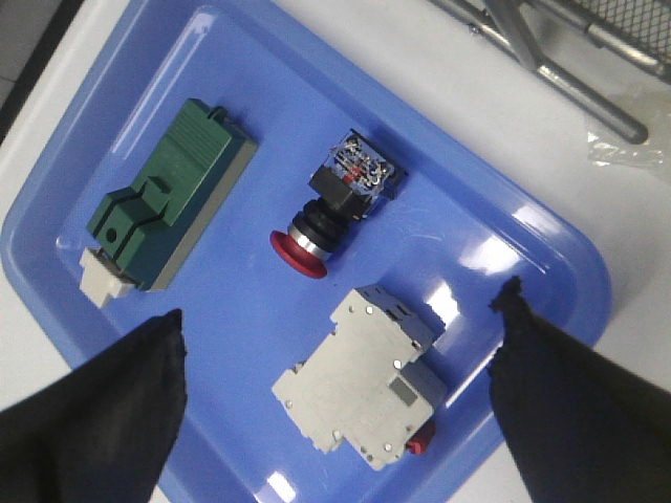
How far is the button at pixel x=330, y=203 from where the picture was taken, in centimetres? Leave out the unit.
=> 26.7
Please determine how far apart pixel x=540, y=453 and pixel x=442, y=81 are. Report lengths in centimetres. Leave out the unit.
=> 22.6
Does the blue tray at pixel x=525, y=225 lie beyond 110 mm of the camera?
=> Yes.
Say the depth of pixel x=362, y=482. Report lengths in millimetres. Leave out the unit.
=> 287
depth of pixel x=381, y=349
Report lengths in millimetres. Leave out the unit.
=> 247
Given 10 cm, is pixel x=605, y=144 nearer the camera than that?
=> No.
